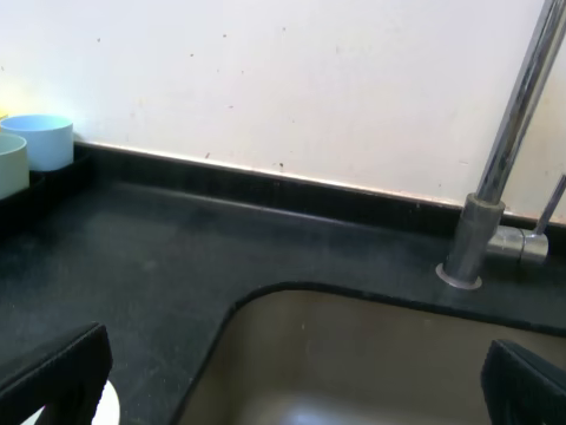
**Question:** Find a faucet and give the pixel.
**Answer:** <511, 141>

**Question:** For this image, determine the depth of pixel <350, 161>. Tell me briefly.
**Answer:** The distance between the lens and pixel <350, 161> is 481 mm.

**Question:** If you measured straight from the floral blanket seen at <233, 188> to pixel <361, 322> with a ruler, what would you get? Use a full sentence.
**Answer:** This image doesn't seem to have a floral blanket in it.

**Question:** Say the depth of pixel <366, 198>. Tell me briefly.
**Answer:** The camera is separated from pixel <366, 198> by 478 mm.

